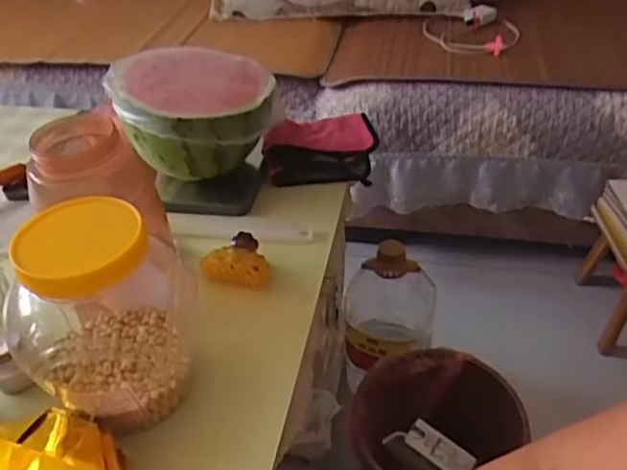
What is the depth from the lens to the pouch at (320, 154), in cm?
84.7
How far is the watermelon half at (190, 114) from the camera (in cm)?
75.8
